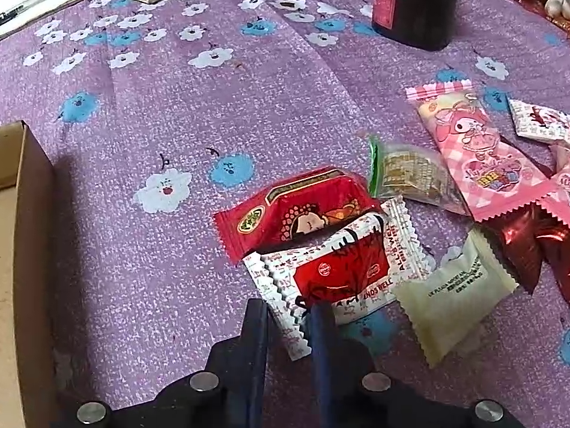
1. If I'm looking through this camera, how far away is the red packet at (322,198)?
A: 14.0 centimeters
B: 27.1 centimeters
C: 7.2 centimeters
D: 52.4 centimeters
A
2. How much length does the red packet at (322,198) have?
A: 3.4 centimeters
B: 6.1 centimeters
C: 11.0 centimeters
B
3. I'm about to grab the red packet at (322,198). How wide is it?
2.3 centimeters
4. Report the point-to-point distance between the red-and-white packet at (496,180) and the red packet at (322,198).
A: 15.3 centimeters
B: 3.7 centimeters
C: 31.2 centimeters
D: 7.5 centimeters
D
5. How far away from the viewer does the white-red packet at (352,272) sit?
A: 25.4 centimeters
B: 48.9 centimeters
C: 13.2 centimeters
C
